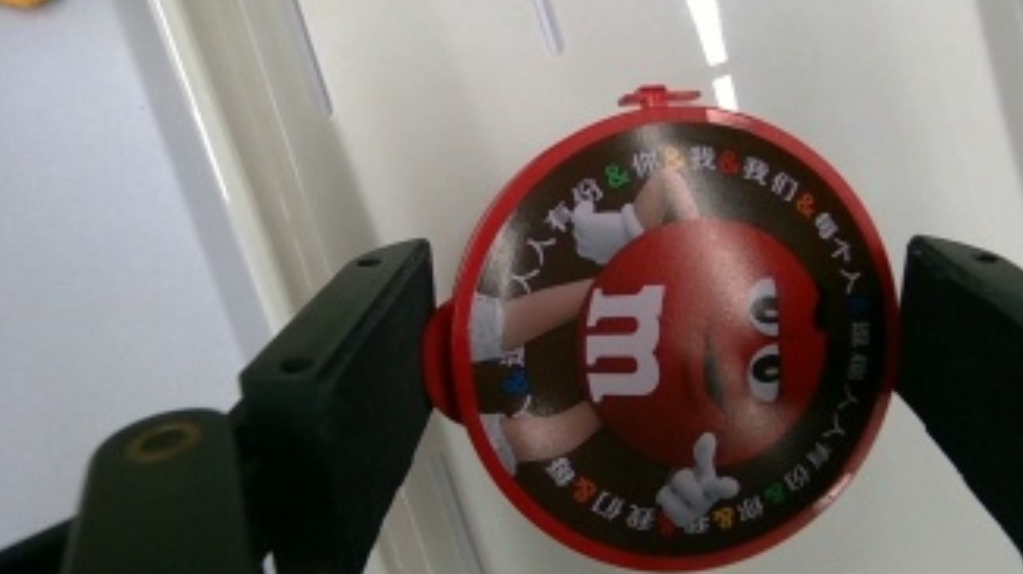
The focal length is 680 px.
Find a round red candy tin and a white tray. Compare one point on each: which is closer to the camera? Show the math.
Round red candy tin: pixel (660, 334), depth ≈ 7.5 cm
White tray: pixel (422, 4), depth ≈ 15.8 cm
Compare the depths: 7.5 < 15.8
Closer to the camera: round red candy tin
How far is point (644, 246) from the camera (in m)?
0.075
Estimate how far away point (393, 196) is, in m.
0.158
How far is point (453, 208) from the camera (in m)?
0.161
